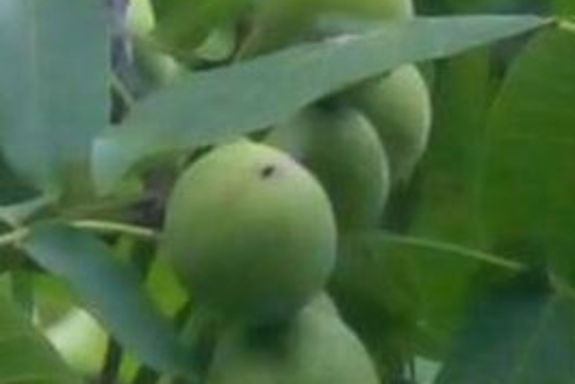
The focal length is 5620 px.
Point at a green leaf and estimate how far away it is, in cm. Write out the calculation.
Position in the image: (280, 85)
Edge pixels: (94, 150), (537, 20)
Size in pixels = sqrt((537 - 94)^2 + (150 - 20)^2) = 462 px
Physical size: about 11.3 cm
Depth = focal length * physical size / size in pixels = 5620 * 11.3 / 462 = 137.5 cm
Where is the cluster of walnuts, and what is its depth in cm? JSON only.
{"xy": [296, 233], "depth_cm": 137.8}
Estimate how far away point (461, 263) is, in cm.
148.9
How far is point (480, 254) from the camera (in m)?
1.47
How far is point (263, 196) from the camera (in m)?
1.38
